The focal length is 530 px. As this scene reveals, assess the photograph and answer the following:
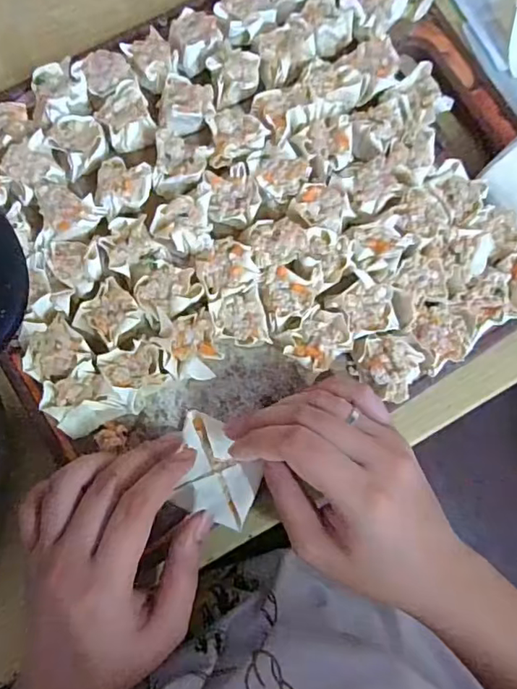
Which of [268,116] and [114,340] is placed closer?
[114,340]

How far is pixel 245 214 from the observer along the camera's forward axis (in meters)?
0.326

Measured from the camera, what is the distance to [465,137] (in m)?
0.393

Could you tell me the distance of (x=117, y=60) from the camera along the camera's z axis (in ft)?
1.054

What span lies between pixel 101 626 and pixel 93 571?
26mm

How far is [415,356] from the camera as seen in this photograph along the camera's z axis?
0.323 metres

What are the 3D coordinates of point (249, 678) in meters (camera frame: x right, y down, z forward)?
(-0.006, 0.184, 0.289)

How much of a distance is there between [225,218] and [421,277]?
12.3cm

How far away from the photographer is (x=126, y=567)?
0.246m

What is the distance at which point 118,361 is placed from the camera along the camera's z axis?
0.954 feet

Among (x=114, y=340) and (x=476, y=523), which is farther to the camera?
(x=476, y=523)

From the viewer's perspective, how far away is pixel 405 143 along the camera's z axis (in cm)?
34.7

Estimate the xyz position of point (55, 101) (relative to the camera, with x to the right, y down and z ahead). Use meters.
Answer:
(-0.123, -0.146, 0.309)

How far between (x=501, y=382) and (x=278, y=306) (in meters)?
0.165

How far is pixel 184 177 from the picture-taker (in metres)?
0.314

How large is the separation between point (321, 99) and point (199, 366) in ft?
0.610

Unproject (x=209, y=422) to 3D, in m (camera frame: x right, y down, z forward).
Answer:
(-0.029, 0.045, 0.302)

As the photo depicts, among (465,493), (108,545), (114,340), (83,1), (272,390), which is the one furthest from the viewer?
(465,493)

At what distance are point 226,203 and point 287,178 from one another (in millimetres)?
41

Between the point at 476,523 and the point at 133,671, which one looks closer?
the point at 133,671

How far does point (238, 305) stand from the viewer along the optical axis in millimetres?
310

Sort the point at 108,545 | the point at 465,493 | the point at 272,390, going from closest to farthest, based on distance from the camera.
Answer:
the point at 108,545, the point at 272,390, the point at 465,493

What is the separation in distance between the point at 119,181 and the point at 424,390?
0.745 feet
